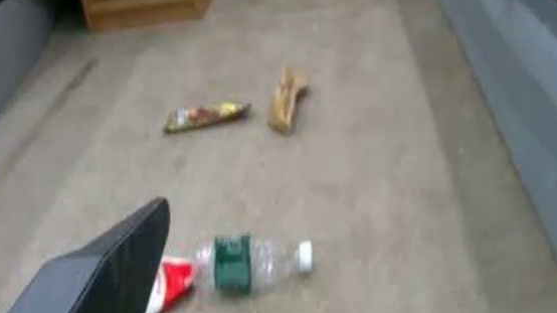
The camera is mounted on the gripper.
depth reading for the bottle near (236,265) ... 72 centimeters
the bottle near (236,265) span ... 18 centimeters
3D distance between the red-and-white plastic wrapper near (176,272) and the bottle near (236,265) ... 10 centimeters
